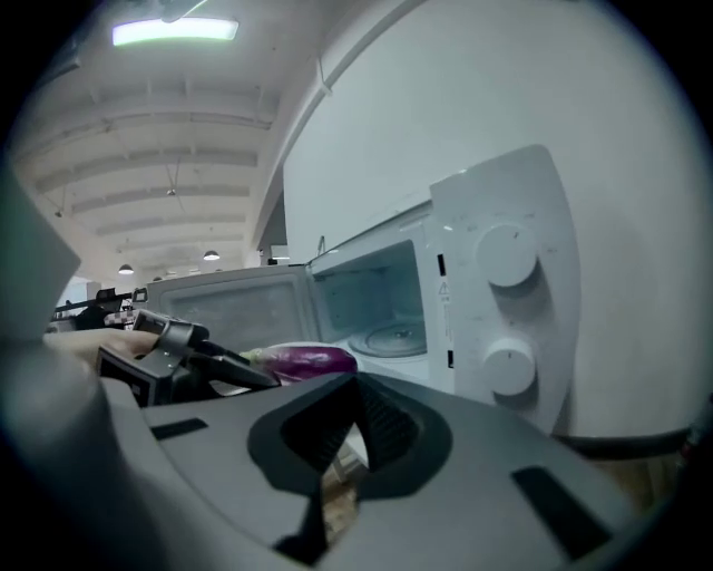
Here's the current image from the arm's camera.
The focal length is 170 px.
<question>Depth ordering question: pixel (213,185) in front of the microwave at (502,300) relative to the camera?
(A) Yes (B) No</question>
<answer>(B)</answer>
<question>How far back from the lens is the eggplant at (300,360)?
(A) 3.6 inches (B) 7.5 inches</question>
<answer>(B)</answer>
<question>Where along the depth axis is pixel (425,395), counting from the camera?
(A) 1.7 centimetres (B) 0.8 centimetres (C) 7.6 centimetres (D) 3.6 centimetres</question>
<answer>(C)</answer>
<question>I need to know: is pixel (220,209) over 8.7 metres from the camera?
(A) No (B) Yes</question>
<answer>(A)</answer>
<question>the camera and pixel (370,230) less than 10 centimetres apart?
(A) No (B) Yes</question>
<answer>(A)</answer>
